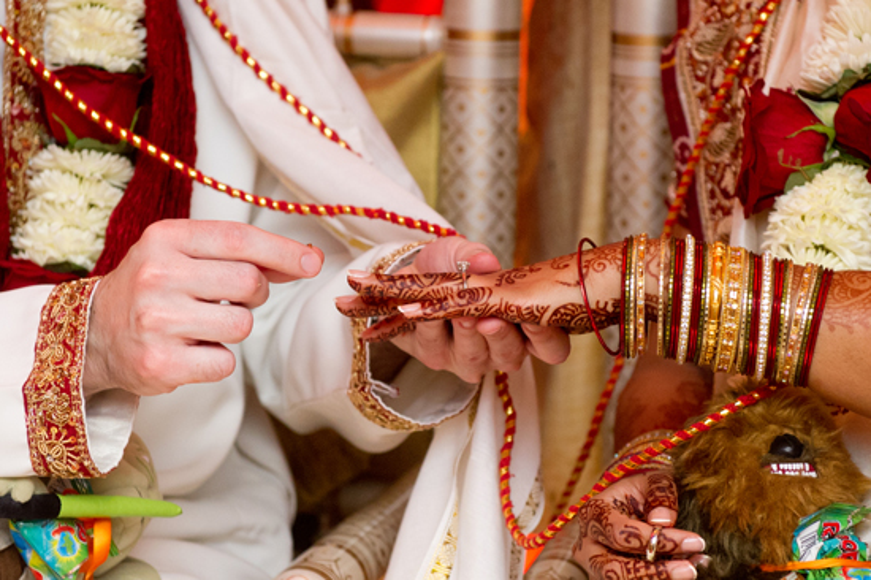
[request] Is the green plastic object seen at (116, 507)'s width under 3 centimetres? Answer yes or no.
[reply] Yes
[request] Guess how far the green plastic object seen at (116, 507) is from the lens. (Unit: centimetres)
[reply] 81.1 centimetres
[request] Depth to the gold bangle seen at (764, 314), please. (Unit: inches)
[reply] 30.2 inches
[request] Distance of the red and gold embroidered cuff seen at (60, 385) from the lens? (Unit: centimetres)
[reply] 77.8 centimetres
